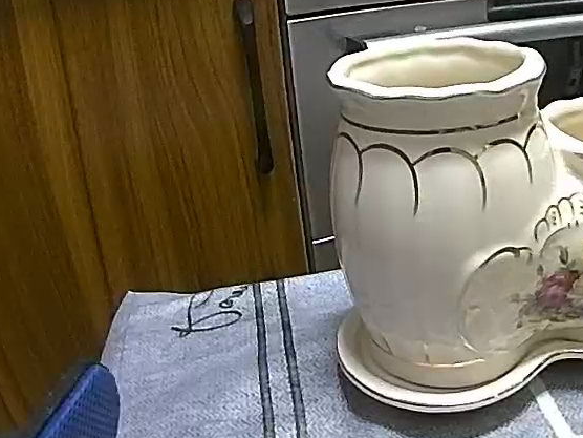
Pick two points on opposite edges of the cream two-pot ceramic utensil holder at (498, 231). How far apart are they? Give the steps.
Physical span ≈ 13.8 cm
Edge pixels: (517, 47), (522, 363)
Apparent span = √((522 - 517)² + (363 - 47)²) = 316 px
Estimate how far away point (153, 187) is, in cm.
53.2
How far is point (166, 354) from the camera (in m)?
0.336
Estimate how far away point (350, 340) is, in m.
0.304
